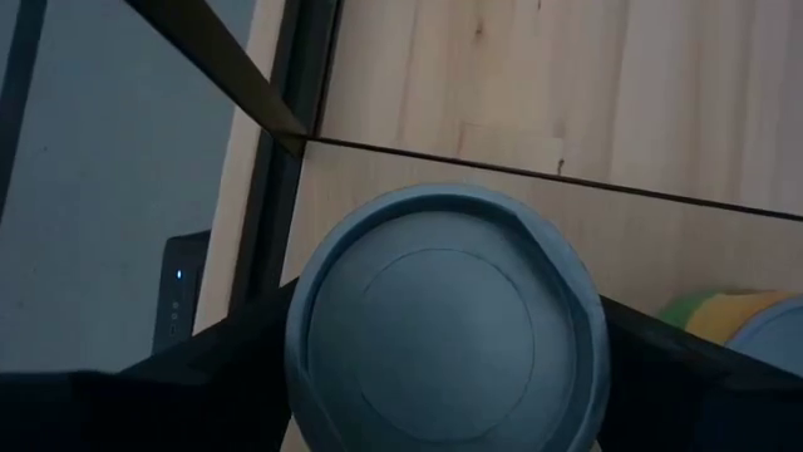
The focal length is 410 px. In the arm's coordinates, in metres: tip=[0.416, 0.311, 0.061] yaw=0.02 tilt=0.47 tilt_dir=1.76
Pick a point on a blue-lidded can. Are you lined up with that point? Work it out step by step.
Blue-lidded can: pixel (447, 319)
Where the gripper would land: (442, 301)
Offset right in the image ≈ 0.001 m
Offset up in the image ≈ -0.002 m
Image right, in the arm's axes = (cos(yaw), sin(yaw)) = (cos(0.02), sin(0.02)) = (1.000, 0.020)
Image up, in the arm's axes = (-sin(yaw), cos(yaw)) = (-0.020, 1.000)
Move = offset right × image right + offset up × image up = 0.001 × (1.000, 0.020) + (-0.002) × (-0.020, 1.000) = (0.001, -0.002) m
Target = tip + move = (0.416, 0.311) + (0.001, -0.002) = (0.417, 0.309) m
Distance to move = √(0.001² + (-0.002)²) = 0.002 m
Lined up (within 0.02 m)? 0.002 < 0.02, so yes
